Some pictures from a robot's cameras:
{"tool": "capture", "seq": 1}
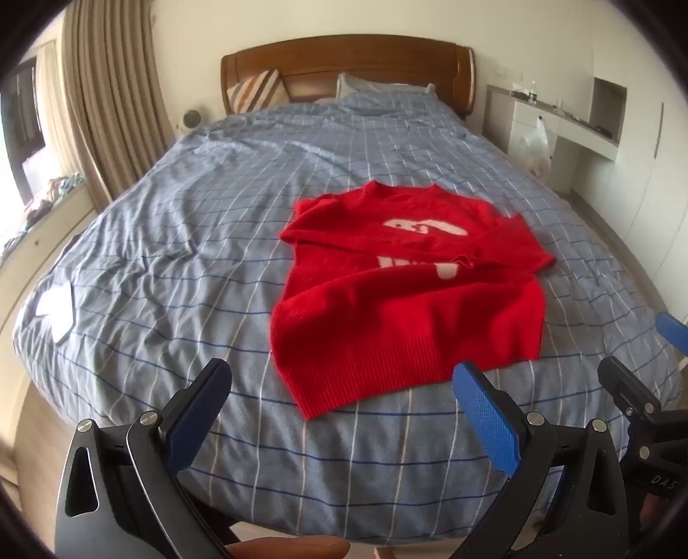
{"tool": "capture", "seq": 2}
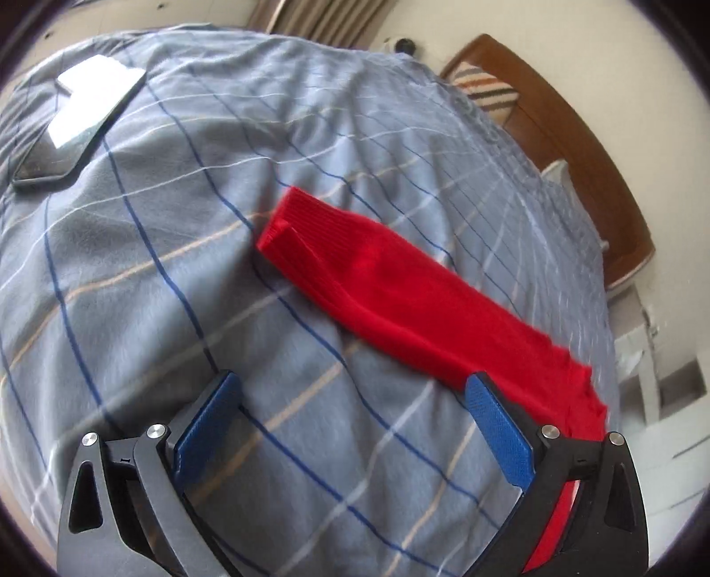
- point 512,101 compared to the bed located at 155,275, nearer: The bed located at 155,275.
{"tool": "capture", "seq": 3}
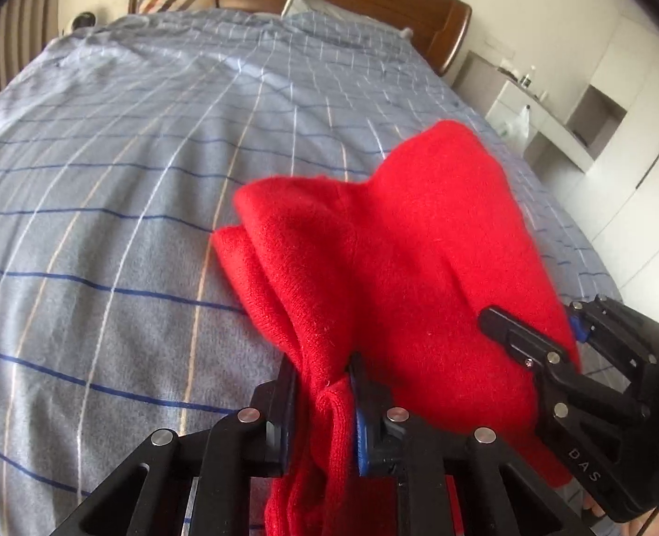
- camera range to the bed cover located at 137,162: 181 millimetres.
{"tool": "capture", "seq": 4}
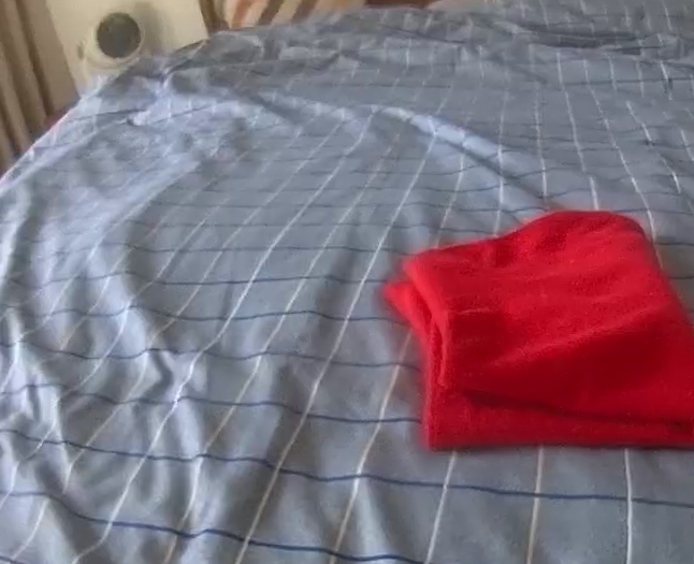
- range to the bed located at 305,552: 311 millimetres.
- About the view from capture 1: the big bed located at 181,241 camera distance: 434 millimetres.
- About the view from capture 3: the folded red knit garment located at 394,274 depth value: 149 millimetres.
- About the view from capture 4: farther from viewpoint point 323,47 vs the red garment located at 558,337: Point 323,47.
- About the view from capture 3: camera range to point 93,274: 120 millimetres.
